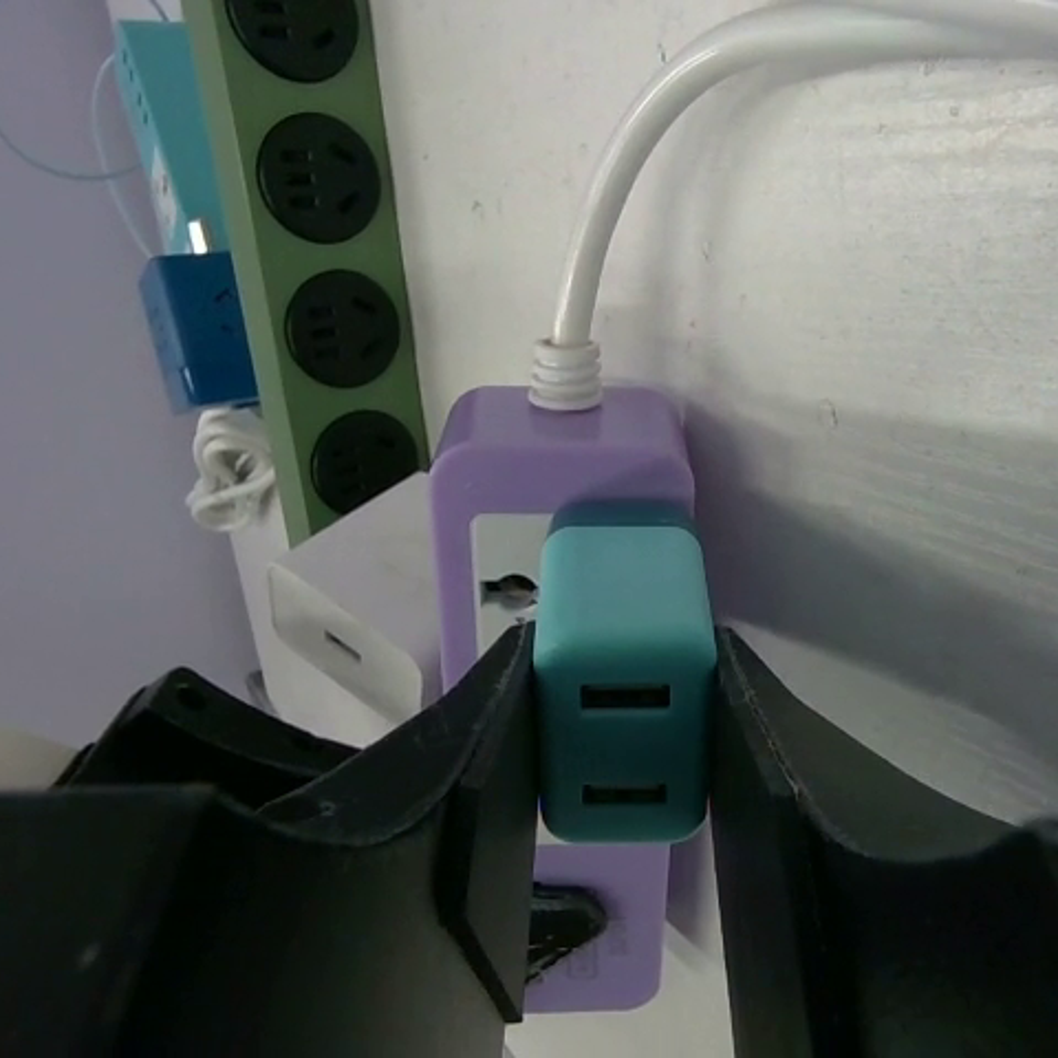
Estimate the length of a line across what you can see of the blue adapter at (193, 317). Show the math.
Actual size ≈ 5.8 cm
Opposite edges: (181, 253), (211, 405)
Apparent size = sqrt((211 - 181)^2 + (405 - 253)^2) = 155 px
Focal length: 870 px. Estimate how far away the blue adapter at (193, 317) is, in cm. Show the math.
Distance = focal length * actual size / apparent size = 870 * 5.8 / 155 = 32.6 cm
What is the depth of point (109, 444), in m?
0.67
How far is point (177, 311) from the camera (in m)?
0.33
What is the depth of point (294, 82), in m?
0.25
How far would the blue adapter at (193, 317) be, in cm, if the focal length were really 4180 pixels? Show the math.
Distance = focal length * actual size / apparent size = 4180 * 5.8 / 155 = 156.4 cm
